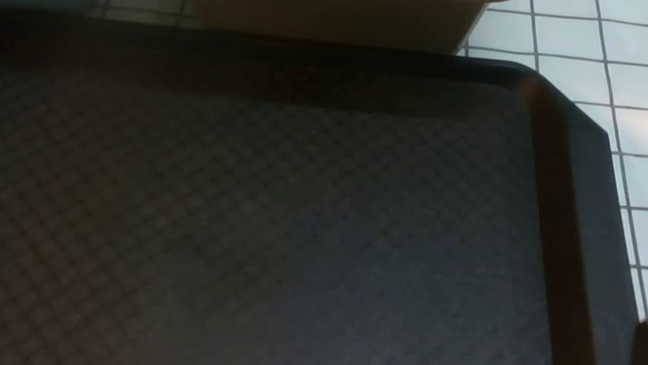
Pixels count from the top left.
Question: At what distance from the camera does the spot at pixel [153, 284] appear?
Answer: 41.4 cm

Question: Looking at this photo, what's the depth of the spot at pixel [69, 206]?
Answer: 44.1 cm

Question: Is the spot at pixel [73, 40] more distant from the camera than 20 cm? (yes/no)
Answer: yes

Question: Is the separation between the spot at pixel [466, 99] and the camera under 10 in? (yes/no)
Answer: no

